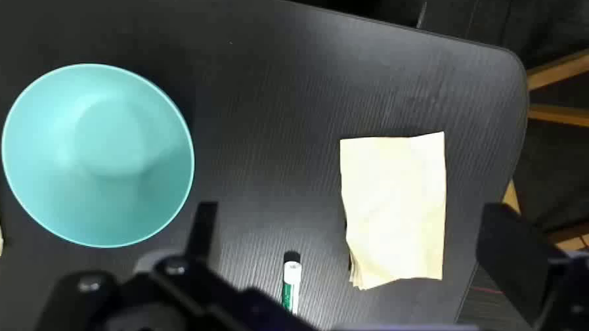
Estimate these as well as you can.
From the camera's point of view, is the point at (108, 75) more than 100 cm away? no
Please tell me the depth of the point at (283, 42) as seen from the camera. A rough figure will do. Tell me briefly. In camera coordinates, the point at (283, 42) has a depth of 47 cm.
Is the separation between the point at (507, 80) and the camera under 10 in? no
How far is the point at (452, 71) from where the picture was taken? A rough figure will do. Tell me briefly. Seen from the camera, the point at (452, 71) lies at a depth of 49 cm.
